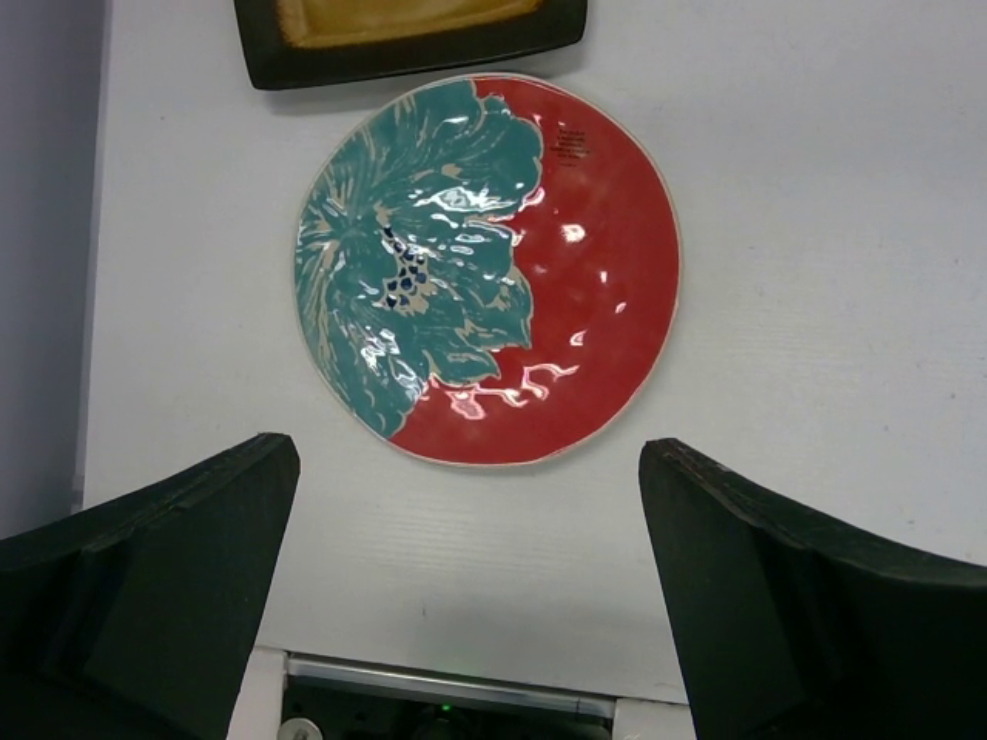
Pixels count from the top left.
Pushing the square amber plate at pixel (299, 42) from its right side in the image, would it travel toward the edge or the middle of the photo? the edge
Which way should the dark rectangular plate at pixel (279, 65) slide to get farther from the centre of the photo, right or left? left
